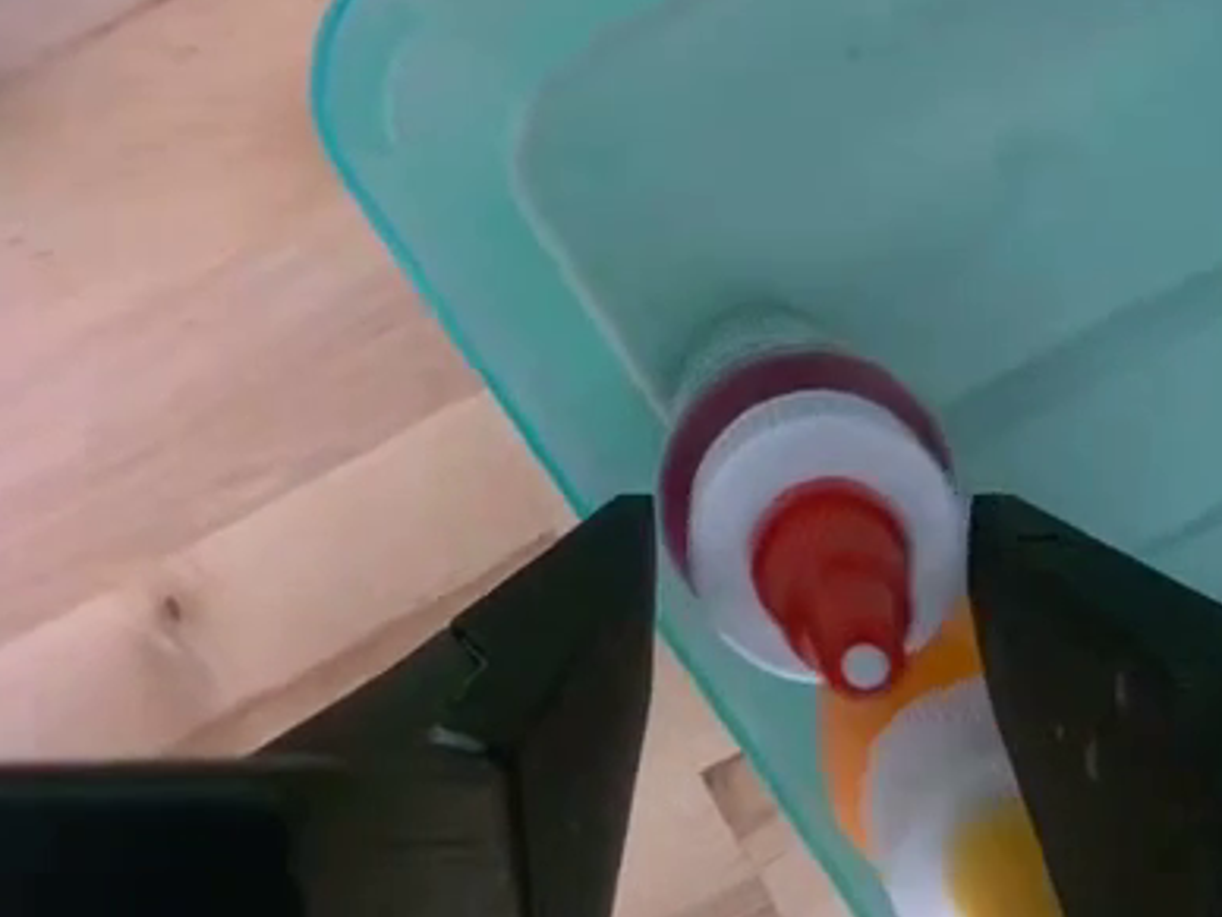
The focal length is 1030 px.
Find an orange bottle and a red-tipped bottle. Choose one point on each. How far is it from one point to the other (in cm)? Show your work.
Orange bottle: at (946, 792), depth ~ 10.4 cm
Red-tipped bottle: at (804, 524), depth ~ 9.4 cm
Difference in the image plane ~ 3.3 cm
Depth difference = 10.4 - 9.4 = 1.0 cm
Total distance = sqrt(difference in the image plane**2 + depth difference**2) = sqrt(3.3**2 + 1.0**2) = 3.4 cm
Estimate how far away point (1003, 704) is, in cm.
9.7
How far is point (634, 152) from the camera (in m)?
0.19
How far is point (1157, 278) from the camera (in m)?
0.19
